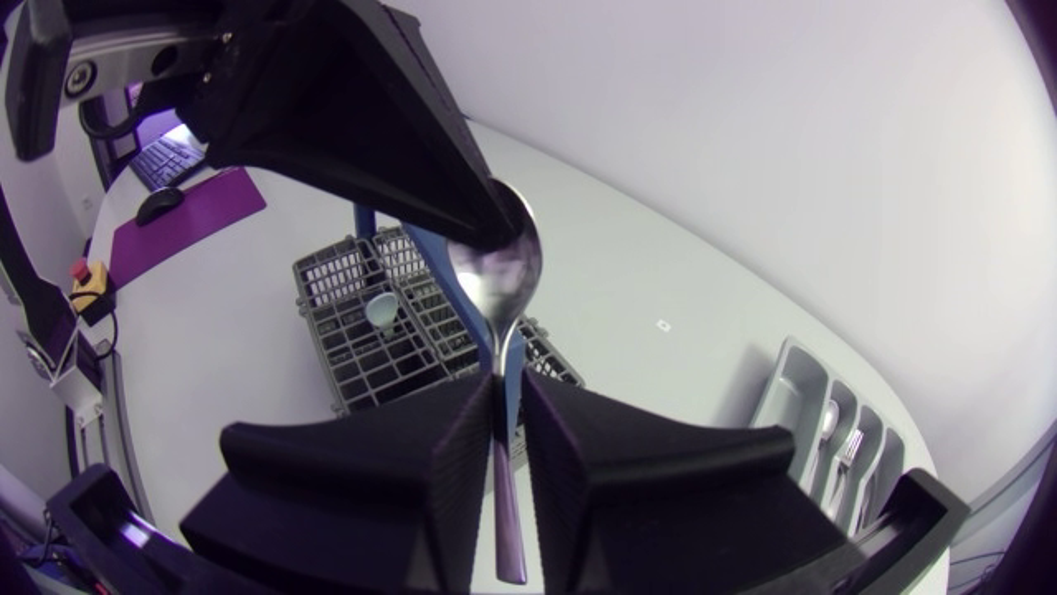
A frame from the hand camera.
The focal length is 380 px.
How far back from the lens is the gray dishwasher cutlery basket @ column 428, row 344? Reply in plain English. About 24.8 cm from the camera.
